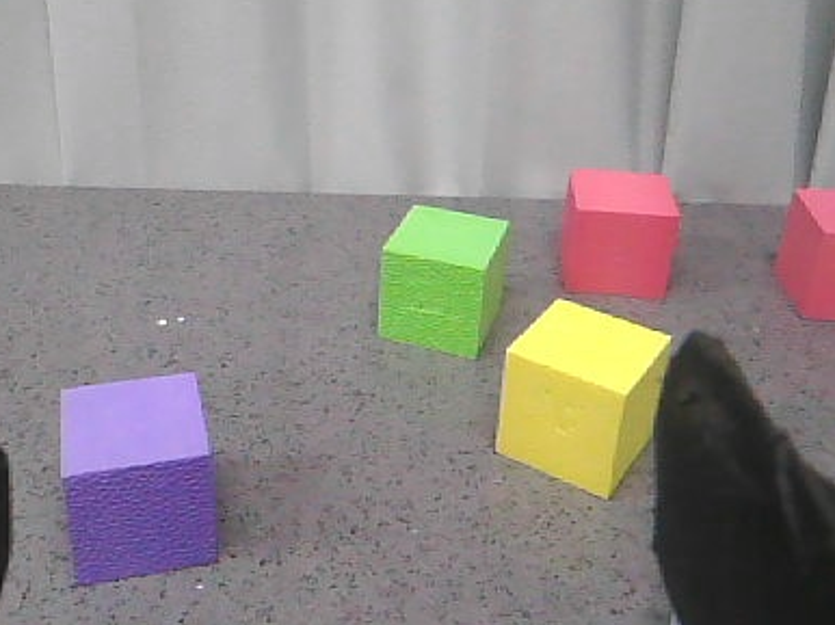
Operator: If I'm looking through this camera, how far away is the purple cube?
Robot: 44.2 centimeters
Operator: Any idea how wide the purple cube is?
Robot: 6.0 centimeters
